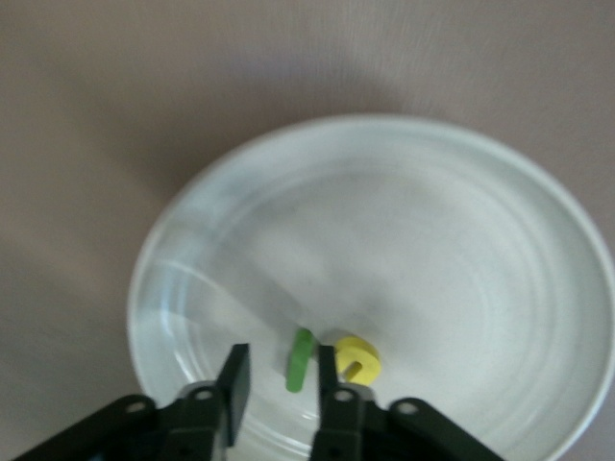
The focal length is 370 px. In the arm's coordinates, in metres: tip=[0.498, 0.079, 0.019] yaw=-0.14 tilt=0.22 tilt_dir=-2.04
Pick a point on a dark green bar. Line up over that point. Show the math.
Dark green bar: pixel (301, 359)
Going straight down, the gripper lands at: (288, 349)
Error right in the image ≈ 0.006 m
Error up in the image ≈ -0.002 m
Image right, in the arm's axes = (cos(yaw), sin(yaw)) = (cos(-0.14), sin(-0.14)) = (0.990, -0.140)
Image up, in the arm's axes = (-sin(yaw), cos(yaw)) = (0.140, 0.990)
Move = error right × image right + error up × image up = 0.006 × (0.990, -0.140) + (-0.002) × (0.140, 0.990) = (0.006, -0.003) m
New position = tip + move = (0.498, 0.079) + (0.006, -0.003) = (0.504, 0.076) m
Distance to move = √(0.006² + (-0.003)²) = 0.007 m
Lined up to begin with (within 0.02 m)? 0.007 < 0.02, so yes
